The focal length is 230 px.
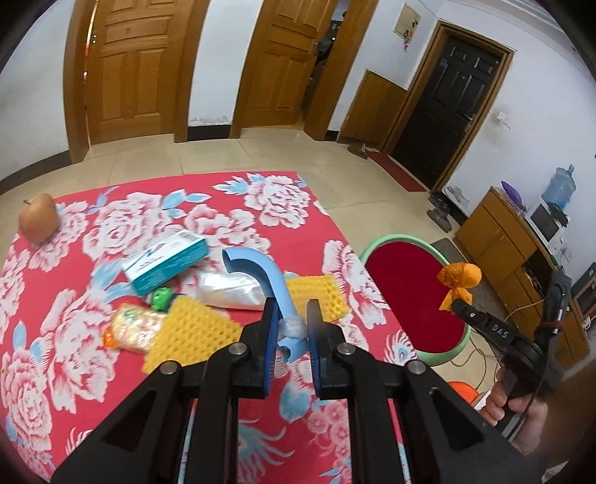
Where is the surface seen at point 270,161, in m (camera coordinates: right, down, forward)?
(-0.178, -0.616, 1.577)

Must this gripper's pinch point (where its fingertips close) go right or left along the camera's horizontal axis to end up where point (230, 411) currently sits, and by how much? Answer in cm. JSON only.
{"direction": "left", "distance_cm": 1.9}

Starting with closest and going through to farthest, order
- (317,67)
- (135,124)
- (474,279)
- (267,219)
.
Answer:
(474,279) → (267,219) → (135,124) → (317,67)

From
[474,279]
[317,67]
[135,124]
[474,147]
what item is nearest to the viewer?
[474,279]

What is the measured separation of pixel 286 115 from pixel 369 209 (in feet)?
4.600

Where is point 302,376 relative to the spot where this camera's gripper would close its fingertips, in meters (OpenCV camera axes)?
(0.007, 0.087, 0.058)

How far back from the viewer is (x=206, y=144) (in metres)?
1.527

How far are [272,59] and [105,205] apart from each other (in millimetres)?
2001

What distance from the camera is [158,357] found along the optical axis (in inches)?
5.26

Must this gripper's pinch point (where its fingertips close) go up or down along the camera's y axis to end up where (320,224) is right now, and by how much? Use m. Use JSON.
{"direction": "up", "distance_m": 0.068}

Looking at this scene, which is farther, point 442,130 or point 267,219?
point 442,130

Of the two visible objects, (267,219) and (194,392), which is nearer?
(194,392)

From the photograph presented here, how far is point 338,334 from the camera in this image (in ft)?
0.293

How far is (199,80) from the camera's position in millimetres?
1176

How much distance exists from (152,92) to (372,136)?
233.8 cm

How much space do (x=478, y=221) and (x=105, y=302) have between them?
79.04 inches

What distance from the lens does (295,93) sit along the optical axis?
1.968 meters

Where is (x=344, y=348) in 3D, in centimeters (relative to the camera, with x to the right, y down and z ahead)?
(1.8, 3.7, 7.7)

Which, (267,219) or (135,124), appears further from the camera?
(135,124)

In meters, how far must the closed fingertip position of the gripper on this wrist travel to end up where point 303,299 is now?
0.092

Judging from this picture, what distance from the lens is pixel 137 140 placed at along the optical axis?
135.8 centimetres

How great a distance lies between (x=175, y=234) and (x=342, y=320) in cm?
21.2

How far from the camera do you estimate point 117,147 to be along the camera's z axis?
1243 millimetres

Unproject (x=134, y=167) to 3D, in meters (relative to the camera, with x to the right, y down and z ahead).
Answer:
(-1.042, -0.514, 1.156)

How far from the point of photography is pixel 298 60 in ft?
5.427

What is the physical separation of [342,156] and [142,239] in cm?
208.7

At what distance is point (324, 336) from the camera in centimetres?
8.6
